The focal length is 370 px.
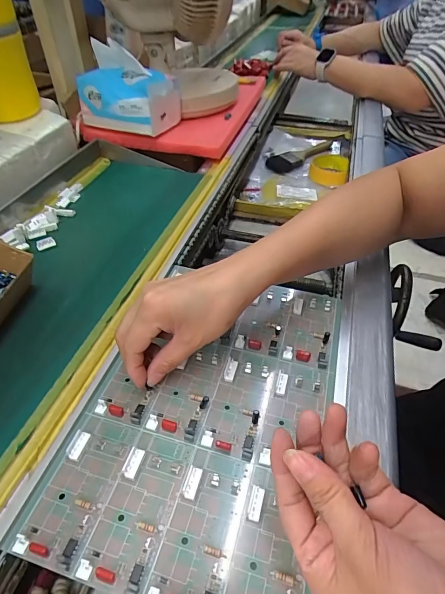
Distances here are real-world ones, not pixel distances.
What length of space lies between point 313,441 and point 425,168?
0.271 metres

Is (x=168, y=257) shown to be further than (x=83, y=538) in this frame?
Yes

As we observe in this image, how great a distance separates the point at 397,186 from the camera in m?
0.352

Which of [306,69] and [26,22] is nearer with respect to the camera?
[26,22]

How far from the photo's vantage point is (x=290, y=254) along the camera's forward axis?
30.7 cm

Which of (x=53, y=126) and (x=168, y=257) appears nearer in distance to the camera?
(x=168, y=257)

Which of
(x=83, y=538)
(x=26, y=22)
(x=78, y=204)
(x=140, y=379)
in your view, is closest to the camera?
(x=83, y=538)

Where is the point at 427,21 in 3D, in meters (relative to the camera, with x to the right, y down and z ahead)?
(0.461, -0.618, 0.831)

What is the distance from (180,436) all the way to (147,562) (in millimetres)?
81

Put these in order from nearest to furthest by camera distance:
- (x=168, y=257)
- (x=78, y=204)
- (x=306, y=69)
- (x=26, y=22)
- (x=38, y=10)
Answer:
1. (x=168, y=257)
2. (x=78, y=204)
3. (x=38, y=10)
4. (x=26, y=22)
5. (x=306, y=69)

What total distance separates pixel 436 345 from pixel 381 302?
182 mm

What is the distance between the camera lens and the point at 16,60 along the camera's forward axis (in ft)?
1.661

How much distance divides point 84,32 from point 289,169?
1.970ft

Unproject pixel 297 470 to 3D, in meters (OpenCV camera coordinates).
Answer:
(0.041, 0.094, 0.201)

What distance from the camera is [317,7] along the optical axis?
1.332 m

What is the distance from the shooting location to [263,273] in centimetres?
29.3

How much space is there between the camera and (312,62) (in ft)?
2.623

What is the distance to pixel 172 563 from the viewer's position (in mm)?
226

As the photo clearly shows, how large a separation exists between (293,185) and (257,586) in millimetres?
636

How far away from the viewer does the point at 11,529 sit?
236 millimetres

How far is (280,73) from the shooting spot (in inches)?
33.03

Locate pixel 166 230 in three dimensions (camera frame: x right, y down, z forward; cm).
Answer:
(-6.8, -8.1, 45.3)

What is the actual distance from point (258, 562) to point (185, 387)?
0.134 m
